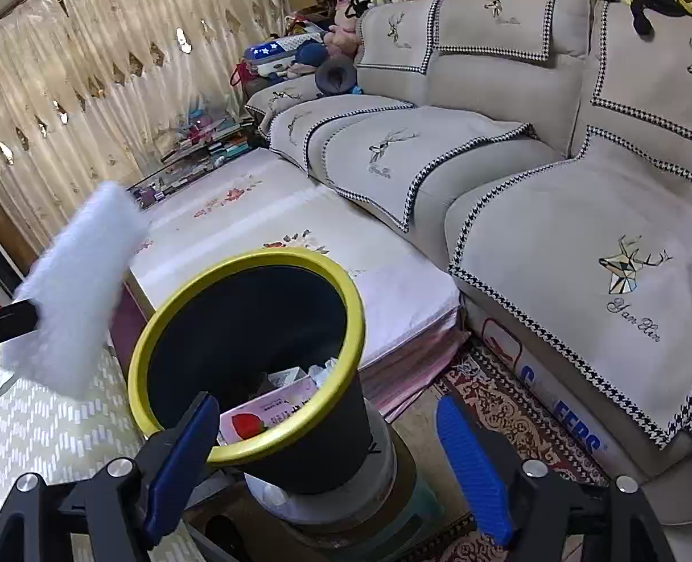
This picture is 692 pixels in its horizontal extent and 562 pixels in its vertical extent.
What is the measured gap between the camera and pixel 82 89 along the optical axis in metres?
1.784

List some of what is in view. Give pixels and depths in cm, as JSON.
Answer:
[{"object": "green stool", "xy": [386, 528], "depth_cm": 43.4}, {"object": "bin", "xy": [245, 351], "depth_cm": 42.7}]

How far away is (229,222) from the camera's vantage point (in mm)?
1561

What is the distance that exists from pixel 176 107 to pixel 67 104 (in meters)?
0.922

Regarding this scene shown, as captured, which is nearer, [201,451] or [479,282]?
[201,451]

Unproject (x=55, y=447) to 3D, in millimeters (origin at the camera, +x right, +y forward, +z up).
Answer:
(-231, 182, -128)

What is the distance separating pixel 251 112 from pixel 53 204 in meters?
1.771

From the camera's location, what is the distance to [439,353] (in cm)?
93.1

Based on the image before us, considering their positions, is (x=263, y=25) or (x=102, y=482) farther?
(x=263, y=25)

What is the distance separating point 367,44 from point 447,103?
734mm

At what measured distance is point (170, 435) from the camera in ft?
0.264

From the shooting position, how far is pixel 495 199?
27.79 inches

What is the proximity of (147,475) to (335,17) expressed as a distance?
2.516 metres

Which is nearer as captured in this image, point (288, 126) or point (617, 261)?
point (617, 261)

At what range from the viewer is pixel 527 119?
38.85 inches

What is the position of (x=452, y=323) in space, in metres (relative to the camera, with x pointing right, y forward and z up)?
(0.288, 0.908, -0.112)

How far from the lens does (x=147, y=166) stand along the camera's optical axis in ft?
7.818

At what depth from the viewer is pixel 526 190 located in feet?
2.265
